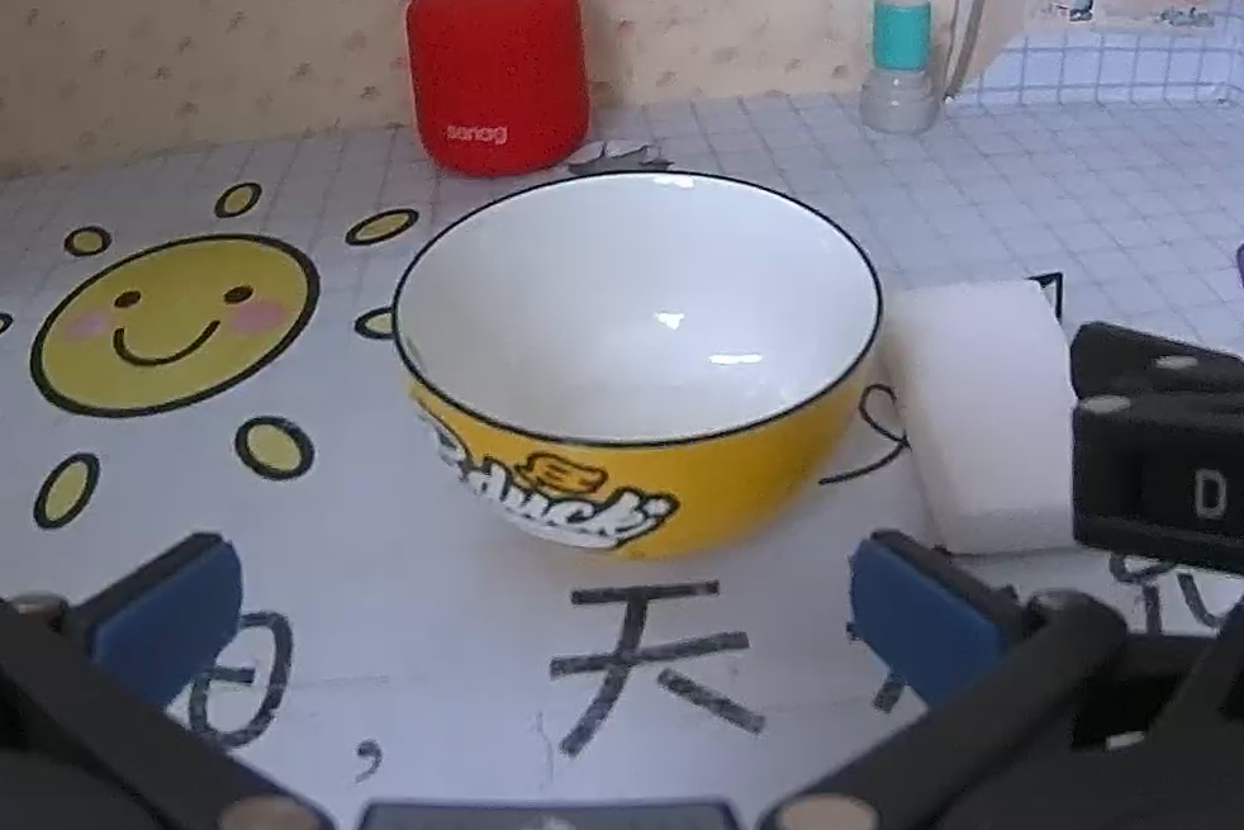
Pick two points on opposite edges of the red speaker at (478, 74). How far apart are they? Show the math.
Actual span: about 7.5 cm
Edges: (412, 81), (585, 63)
Span in pixels = sqrt((585 - 412)^2 + (81 - 63)^2) = 174 px
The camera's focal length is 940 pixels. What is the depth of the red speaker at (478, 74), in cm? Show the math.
Distance from the camera = focal length * actual span / span in pixels = 940 * 7.5 / 174 = 40.5 cm
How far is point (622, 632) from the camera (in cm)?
21.4
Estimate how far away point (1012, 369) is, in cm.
24.6
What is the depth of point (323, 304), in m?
0.338
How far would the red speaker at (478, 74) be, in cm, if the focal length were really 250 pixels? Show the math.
Distance from the camera = focal length * actual span / span in pixels = 250 * 7.5 / 174 = 10.8 cm
